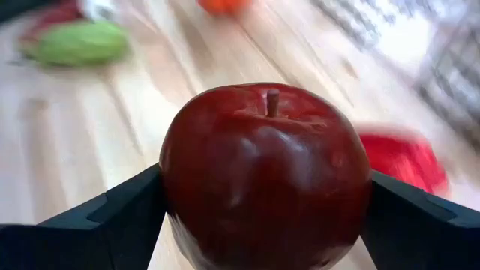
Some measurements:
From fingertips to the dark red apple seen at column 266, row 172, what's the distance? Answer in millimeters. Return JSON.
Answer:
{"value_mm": 44}
